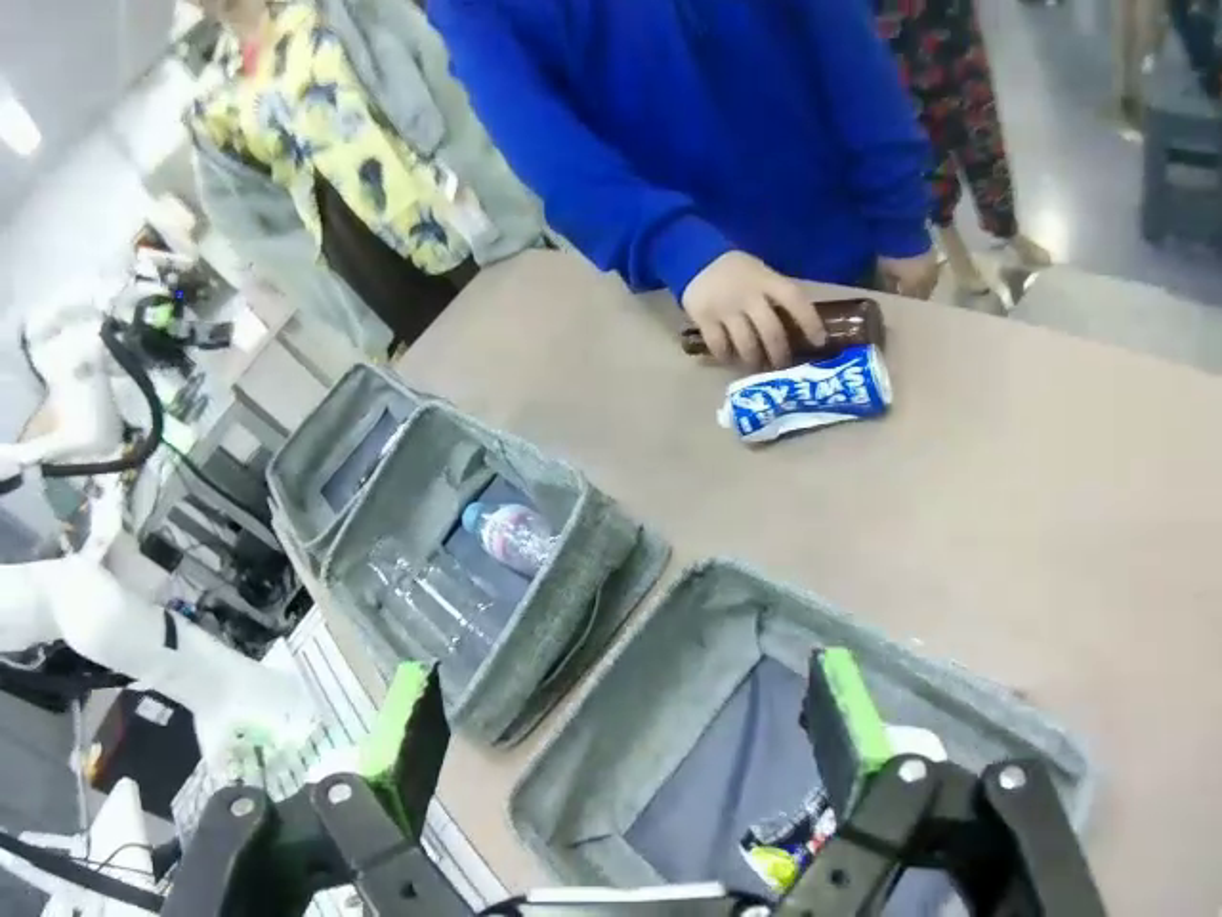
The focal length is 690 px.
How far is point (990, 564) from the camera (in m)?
0.406
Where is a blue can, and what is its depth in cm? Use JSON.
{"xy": [837, 390], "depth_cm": 51.3}
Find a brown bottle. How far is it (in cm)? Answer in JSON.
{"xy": [850, 319], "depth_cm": 53.3}
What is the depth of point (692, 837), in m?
0.399
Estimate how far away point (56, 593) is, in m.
0.650
